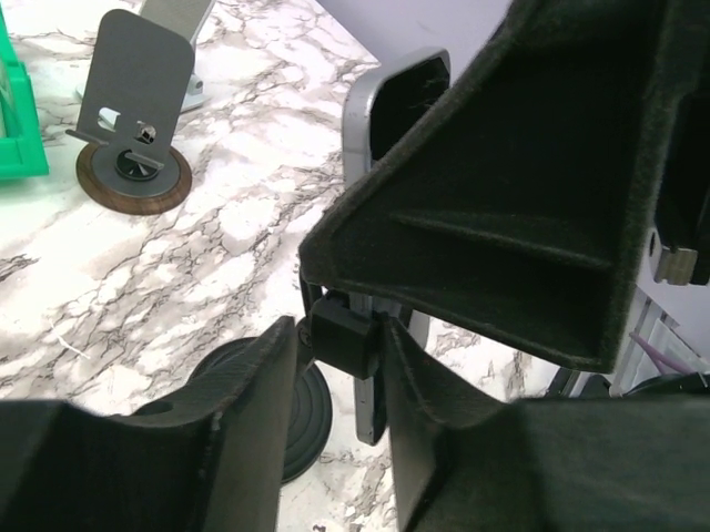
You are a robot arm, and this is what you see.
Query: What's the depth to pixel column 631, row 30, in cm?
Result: 6.0 centimetres
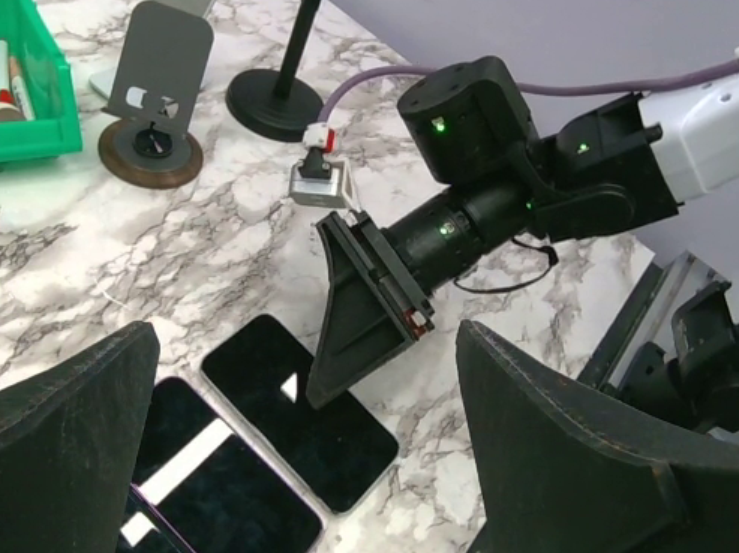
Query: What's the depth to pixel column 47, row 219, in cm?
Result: 44.4 centimetres
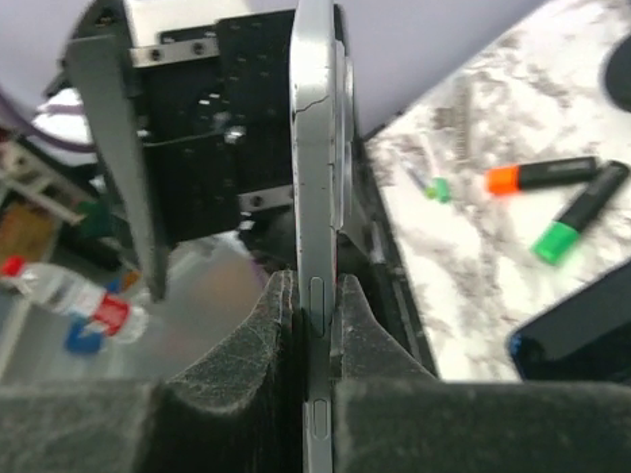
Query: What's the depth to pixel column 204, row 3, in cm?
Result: 25.4 centimetres
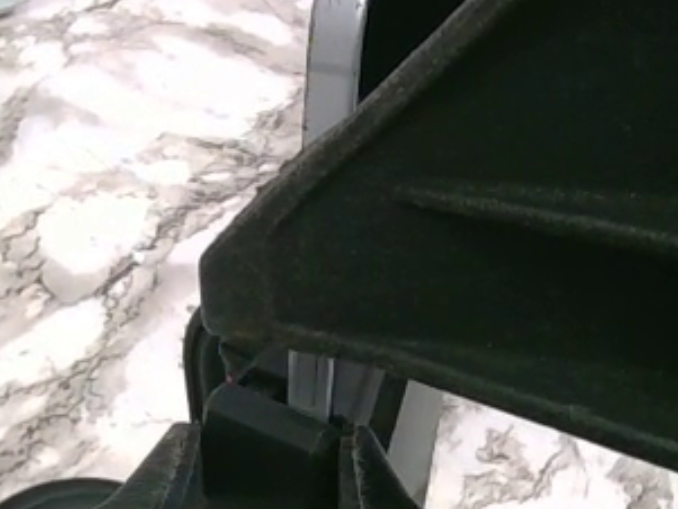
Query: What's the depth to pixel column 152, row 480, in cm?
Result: 11.2 centimetres
